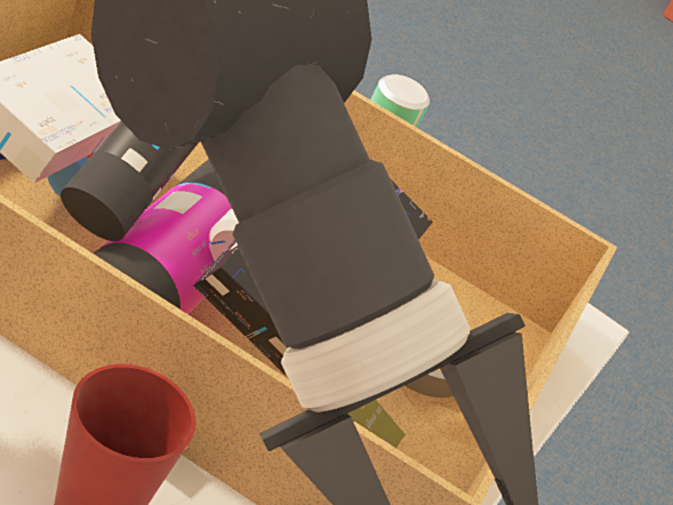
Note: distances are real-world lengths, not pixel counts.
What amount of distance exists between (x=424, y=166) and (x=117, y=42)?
75.4 centimetres

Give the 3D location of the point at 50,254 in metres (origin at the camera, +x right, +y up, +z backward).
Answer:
(-0.211, -0.001, -0.953)

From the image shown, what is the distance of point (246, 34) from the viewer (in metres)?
0.485

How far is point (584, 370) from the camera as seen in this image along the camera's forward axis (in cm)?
125.7

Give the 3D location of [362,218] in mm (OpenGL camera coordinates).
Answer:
(10, 13, -505)

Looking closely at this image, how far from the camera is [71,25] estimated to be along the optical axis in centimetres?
134.7

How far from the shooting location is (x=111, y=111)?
112.6cm

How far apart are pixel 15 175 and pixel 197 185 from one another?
0.588 ft

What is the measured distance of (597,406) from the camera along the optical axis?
231.0 cm

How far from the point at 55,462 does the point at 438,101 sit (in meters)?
2.074

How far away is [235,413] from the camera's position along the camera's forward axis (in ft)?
3.115

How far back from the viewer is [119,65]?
0.518 meters

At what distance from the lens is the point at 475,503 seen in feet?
2.948

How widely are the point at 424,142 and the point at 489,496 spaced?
1.139 ft

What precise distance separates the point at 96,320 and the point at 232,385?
0.117 m

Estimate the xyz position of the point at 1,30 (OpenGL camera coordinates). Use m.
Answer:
(-0.316, 0.210, -1.219)

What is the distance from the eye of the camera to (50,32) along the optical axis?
131.8cm
